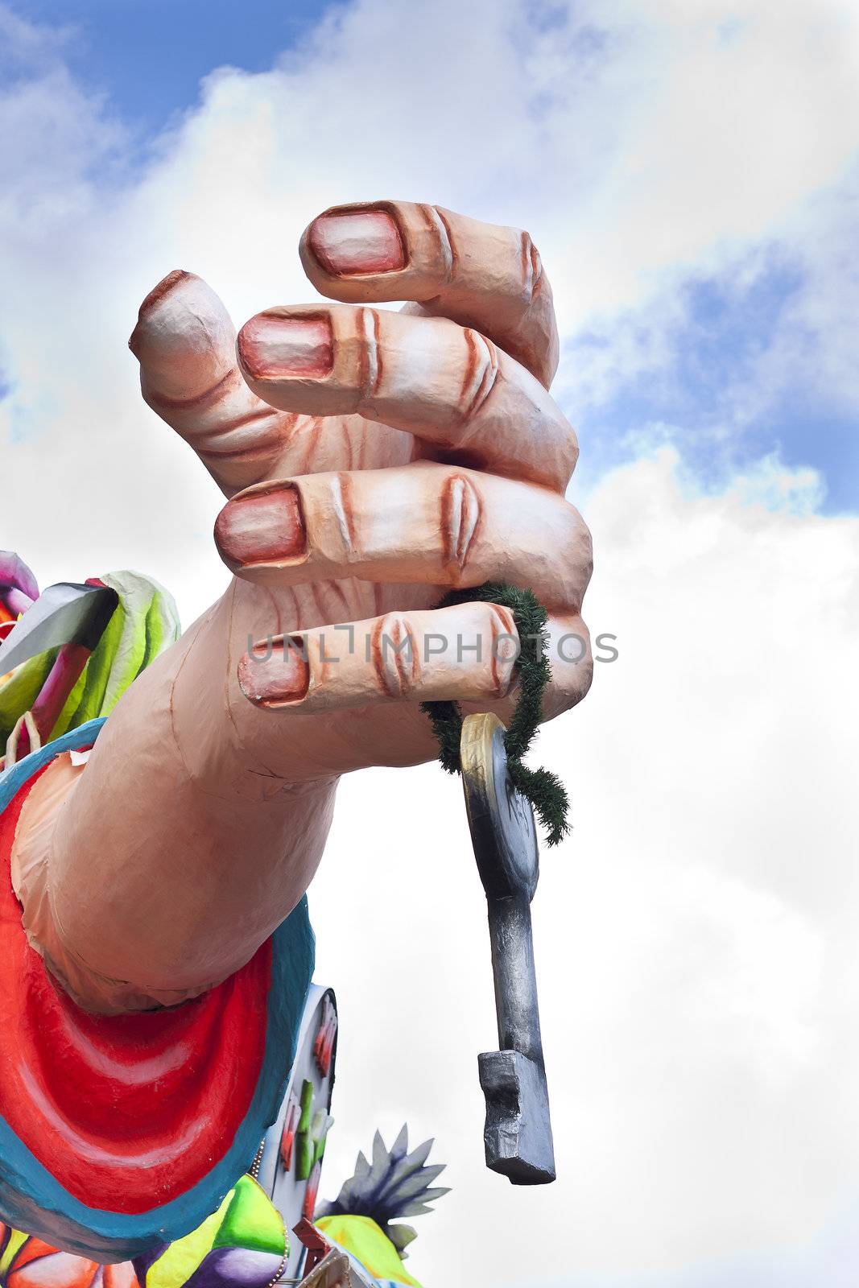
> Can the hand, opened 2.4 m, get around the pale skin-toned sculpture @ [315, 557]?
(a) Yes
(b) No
a
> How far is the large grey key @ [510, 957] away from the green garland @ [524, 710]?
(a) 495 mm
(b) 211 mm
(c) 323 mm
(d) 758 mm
a
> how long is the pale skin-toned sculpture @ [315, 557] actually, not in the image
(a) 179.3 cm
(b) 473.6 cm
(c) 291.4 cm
a
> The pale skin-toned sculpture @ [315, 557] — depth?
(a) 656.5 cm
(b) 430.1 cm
b
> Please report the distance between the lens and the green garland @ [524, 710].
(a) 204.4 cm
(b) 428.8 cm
b
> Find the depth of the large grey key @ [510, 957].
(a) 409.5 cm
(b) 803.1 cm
a
